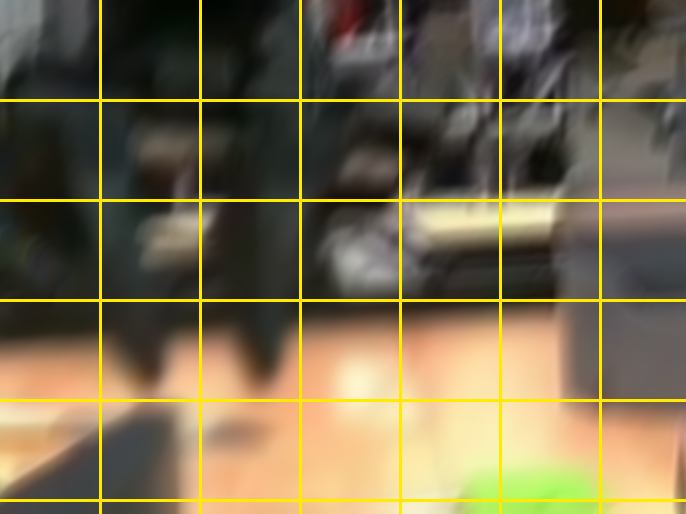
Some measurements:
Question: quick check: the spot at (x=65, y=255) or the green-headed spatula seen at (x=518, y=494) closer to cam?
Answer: The spot at (x=65, y=255)

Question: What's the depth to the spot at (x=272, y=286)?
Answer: Approx. 0.327 meters

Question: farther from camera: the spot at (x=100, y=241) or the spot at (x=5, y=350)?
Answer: The spot at (x=5, y=350)

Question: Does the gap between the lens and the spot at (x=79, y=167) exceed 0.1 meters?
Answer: Yes

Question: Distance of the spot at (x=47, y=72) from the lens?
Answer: Approx. 0.312 meters

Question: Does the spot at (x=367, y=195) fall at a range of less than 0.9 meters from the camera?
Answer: Yes

